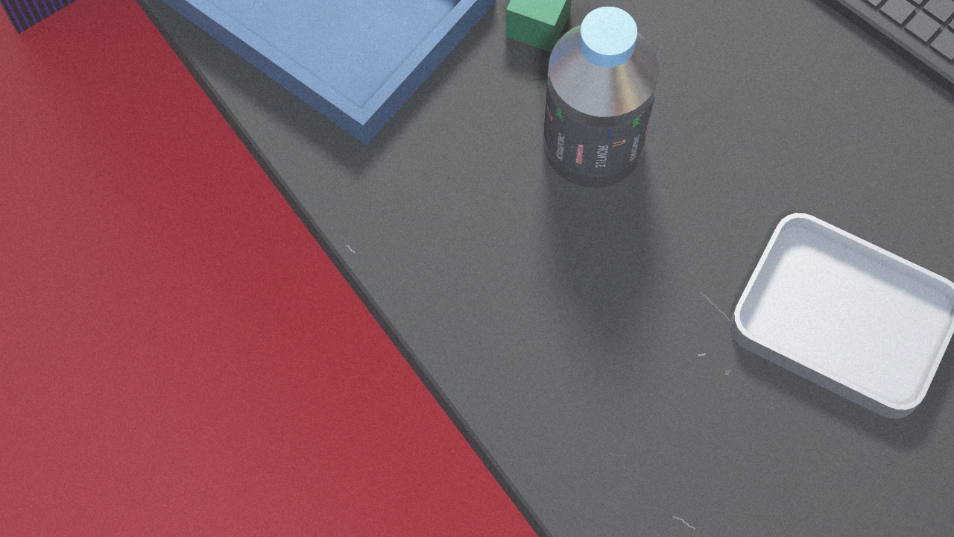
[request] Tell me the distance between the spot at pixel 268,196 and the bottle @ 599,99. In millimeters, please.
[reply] Approximately 1124 mm
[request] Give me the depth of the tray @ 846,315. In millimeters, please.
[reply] Approximately 884 mm
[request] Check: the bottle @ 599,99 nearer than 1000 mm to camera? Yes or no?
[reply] Yes
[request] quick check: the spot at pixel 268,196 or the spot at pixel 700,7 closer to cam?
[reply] The spot at pixel 700,7
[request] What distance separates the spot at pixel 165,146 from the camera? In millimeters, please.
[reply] Approximately 1935 mm
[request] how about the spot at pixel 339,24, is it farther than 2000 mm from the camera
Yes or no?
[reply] No
